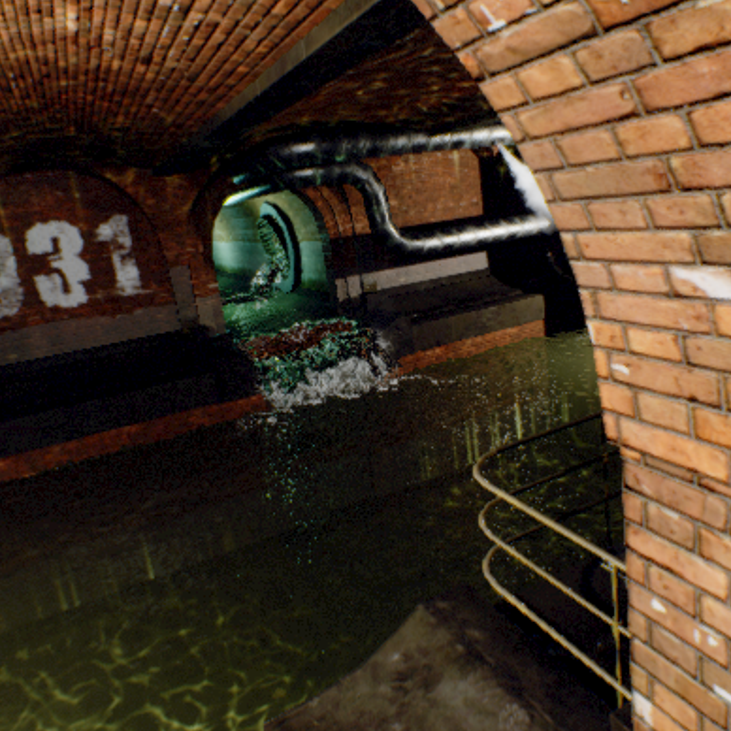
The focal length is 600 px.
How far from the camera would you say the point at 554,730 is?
3.37 meters

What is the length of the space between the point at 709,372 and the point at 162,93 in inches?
256

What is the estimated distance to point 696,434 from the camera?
1382 mm

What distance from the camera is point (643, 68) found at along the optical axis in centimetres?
97

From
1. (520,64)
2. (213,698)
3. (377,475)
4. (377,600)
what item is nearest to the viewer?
(520,64)

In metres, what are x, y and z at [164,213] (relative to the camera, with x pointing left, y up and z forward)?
(4.66, 3.56, 13.93)

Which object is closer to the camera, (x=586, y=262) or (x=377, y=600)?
(x=586, y=262)

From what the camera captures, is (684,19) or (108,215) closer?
(684,19)

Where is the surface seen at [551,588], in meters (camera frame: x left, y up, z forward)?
(-1.49, -1.77, 4.90)

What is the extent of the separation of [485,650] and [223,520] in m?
11.0

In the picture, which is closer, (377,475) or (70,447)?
(70,447)

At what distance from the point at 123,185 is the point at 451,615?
1188cm

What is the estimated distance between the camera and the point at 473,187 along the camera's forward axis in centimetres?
1790

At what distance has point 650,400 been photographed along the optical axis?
1.46 m

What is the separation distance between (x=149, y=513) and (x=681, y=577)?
43.4 ft

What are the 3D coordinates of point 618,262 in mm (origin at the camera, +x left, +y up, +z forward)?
(-577, 236, 1352)

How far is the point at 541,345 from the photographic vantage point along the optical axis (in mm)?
17223

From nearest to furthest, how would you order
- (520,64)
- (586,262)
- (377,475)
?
(520,64) → (586,262) → (377,475)

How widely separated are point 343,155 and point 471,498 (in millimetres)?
9403

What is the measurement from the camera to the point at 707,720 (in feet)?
5.32

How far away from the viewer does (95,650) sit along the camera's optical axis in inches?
488

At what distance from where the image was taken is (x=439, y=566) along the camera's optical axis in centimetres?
1402

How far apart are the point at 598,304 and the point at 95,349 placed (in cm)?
1447
